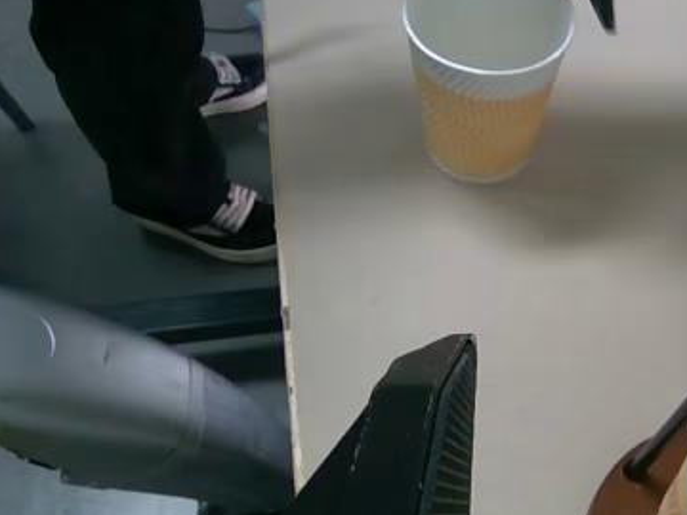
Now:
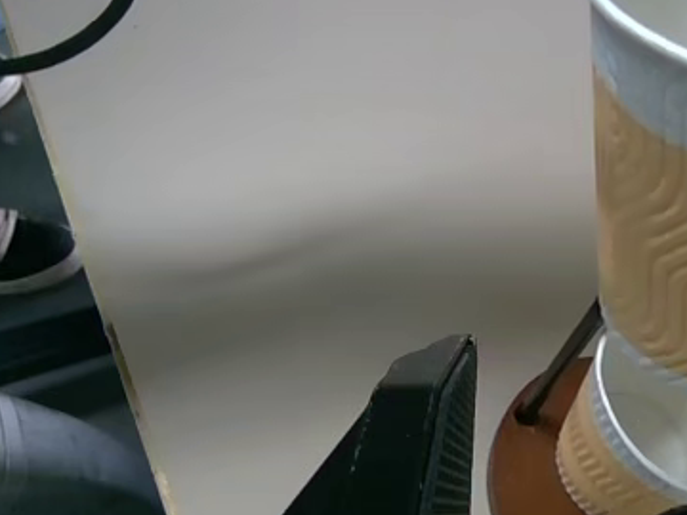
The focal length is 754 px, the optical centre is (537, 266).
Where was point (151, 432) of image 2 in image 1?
[301, 409]
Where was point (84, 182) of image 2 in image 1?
[296, 183]
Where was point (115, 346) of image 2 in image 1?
[286, 327]
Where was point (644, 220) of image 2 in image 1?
moved
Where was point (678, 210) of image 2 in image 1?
moved
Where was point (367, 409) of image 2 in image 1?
on the gripper
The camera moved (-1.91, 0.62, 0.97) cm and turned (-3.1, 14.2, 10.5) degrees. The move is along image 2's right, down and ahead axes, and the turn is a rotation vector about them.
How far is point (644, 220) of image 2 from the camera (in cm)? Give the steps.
In image 1: it moved, so can't triangulate
Estimated depth ≈ 13.4 cm
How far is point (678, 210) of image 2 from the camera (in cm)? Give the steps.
In image 1: it moved, so can't triangulate
Estimated depth ≈ 12.6 cm
